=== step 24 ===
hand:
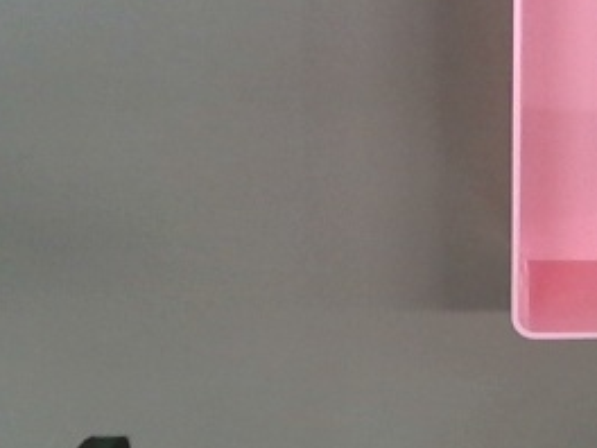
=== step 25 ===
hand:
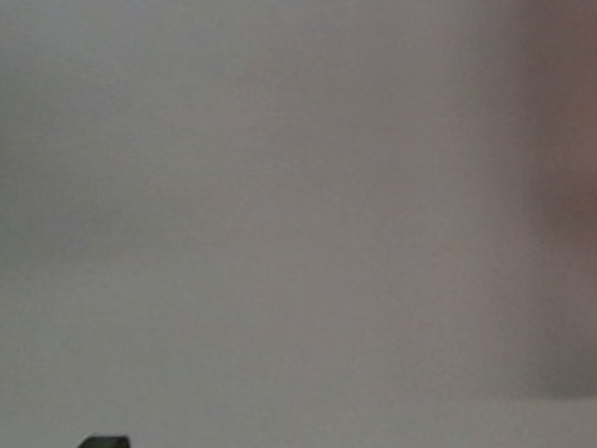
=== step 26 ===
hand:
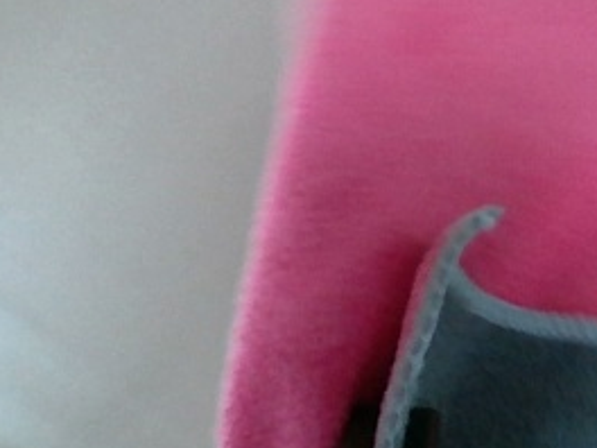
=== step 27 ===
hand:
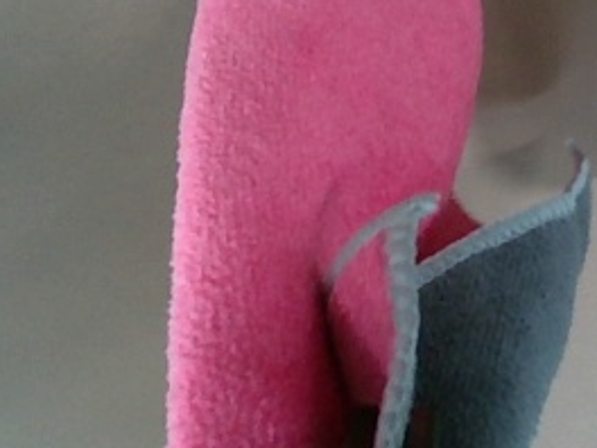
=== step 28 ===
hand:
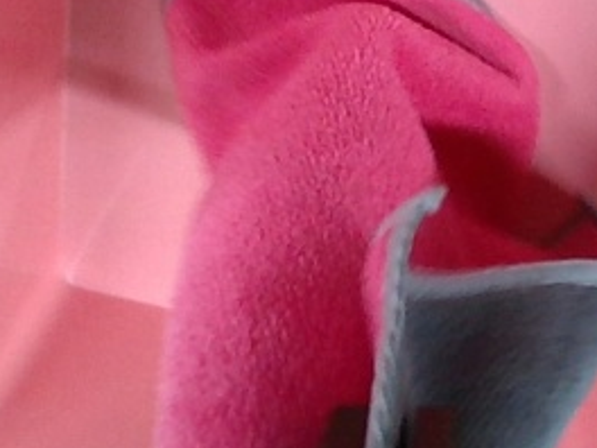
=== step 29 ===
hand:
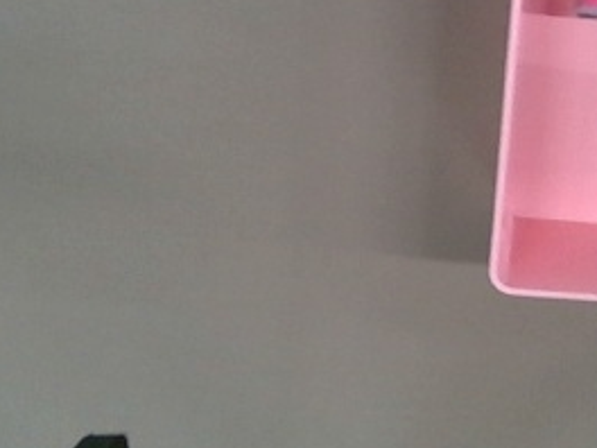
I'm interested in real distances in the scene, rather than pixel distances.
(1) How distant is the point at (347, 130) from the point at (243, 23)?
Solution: About 10.2 centimeters.
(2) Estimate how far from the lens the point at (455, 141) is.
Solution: About 60.3 centimeters.
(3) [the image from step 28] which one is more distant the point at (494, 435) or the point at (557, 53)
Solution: The point at (557, 53).
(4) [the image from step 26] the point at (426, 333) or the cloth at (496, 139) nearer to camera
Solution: The point at (426, 333).
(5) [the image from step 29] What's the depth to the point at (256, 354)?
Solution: About 70.1 centimeters.
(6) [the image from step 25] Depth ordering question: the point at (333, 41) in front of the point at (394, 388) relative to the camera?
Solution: Yes.
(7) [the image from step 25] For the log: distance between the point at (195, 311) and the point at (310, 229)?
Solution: About 9.5 centimeters.
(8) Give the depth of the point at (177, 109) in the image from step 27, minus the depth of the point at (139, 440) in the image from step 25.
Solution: -27.2 centimeters.
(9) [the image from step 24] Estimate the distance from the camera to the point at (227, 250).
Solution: About 65.1 centimeters.
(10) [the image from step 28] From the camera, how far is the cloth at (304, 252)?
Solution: About 19.2 centimeters.
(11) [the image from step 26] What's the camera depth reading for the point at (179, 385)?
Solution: About 76.8 centimeters.
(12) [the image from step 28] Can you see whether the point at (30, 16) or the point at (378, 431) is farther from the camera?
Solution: The point at (30, 16).
